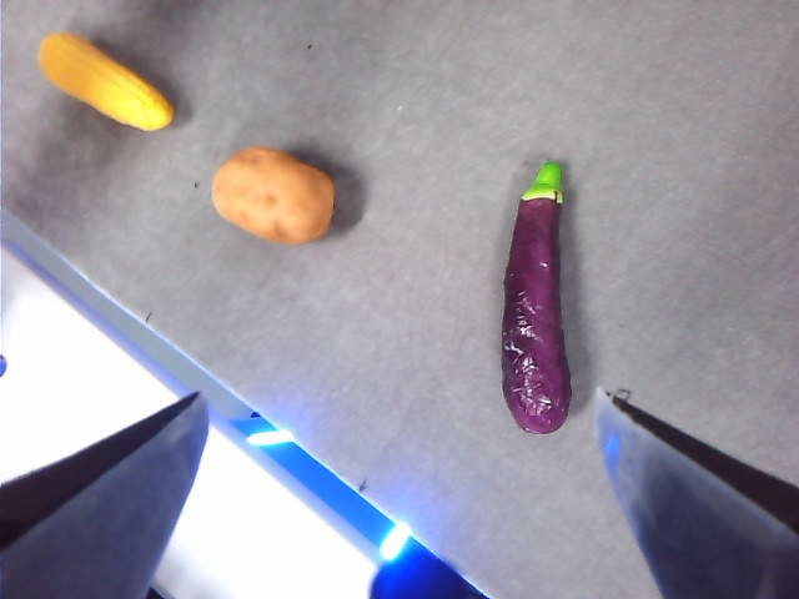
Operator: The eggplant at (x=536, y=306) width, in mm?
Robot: 33 mm.
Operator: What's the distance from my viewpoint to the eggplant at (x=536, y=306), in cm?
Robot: 34.2 cm.
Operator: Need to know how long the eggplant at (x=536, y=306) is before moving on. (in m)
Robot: 0.153 m.
